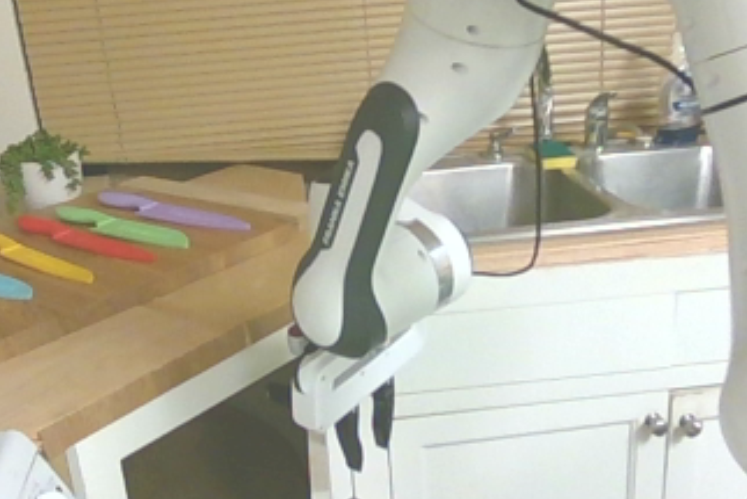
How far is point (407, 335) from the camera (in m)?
1.026
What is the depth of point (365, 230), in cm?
73.5
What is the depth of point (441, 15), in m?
0.661
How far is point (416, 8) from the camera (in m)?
0.683
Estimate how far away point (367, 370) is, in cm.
98.1
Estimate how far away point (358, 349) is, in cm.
79.5
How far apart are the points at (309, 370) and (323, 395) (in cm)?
3.3
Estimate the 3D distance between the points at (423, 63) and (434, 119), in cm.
4.2
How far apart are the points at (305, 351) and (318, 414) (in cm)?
6.9
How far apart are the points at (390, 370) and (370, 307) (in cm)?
25.6
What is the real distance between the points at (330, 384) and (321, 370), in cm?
2.8
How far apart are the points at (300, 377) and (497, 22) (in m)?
0.416
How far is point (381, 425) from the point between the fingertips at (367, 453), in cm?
3.6
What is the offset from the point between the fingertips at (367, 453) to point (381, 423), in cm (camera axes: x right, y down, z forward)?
1.6, -3.5, -0.1
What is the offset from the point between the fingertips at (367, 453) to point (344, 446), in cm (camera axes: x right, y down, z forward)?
-2.7, -1.5, -3.8
